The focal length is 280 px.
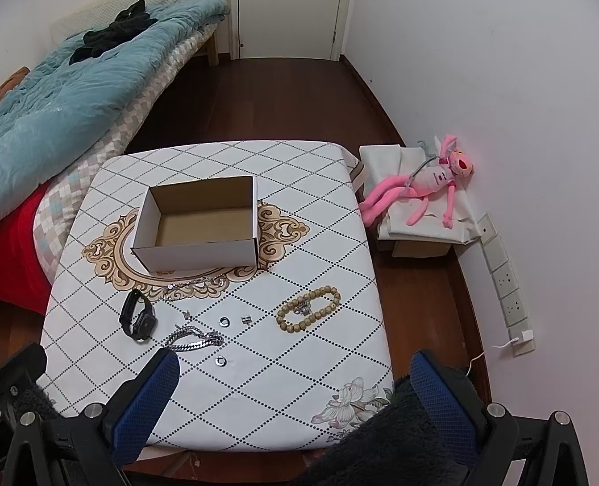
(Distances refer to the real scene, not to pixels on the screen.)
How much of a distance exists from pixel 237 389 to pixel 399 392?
0.715 ft

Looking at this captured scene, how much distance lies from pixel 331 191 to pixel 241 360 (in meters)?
0.333

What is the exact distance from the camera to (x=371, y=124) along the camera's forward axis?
147.2 cm

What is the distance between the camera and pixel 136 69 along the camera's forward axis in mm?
633

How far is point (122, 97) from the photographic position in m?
0.573

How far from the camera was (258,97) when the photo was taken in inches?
60.82

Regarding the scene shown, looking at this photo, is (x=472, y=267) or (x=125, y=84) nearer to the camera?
(x=125, y=84)

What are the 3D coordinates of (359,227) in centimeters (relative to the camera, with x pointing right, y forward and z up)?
(10.2, 46.5, 2.7)

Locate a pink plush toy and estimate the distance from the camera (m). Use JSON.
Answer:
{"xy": [422, 183], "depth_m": 0.856}

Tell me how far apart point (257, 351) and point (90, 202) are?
1.541 feet

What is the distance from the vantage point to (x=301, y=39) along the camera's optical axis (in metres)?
1.873

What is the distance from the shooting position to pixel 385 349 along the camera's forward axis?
13.98 inches

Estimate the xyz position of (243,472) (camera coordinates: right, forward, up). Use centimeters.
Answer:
(-15.0, 54.1, -61.4)

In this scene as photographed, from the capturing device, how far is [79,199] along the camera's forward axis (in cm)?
47.6

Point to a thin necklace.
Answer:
[194, 286]

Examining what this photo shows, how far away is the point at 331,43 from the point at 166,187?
229.1 centimetres

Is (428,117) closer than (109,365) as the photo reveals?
No

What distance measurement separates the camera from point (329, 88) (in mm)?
1694
